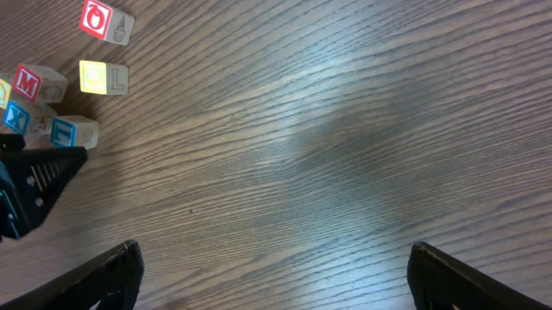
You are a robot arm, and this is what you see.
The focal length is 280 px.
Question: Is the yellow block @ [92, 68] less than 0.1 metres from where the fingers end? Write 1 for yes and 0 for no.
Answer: 0

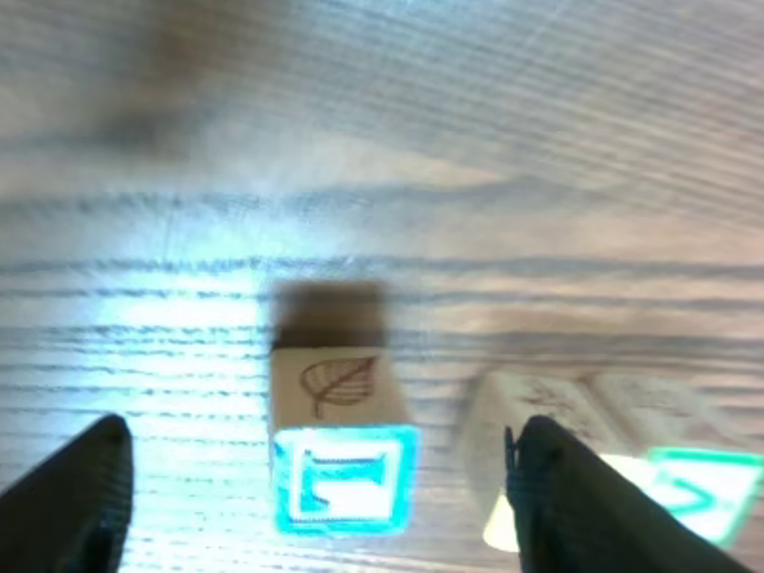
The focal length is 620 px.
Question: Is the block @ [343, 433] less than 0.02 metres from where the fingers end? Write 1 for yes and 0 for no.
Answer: 0

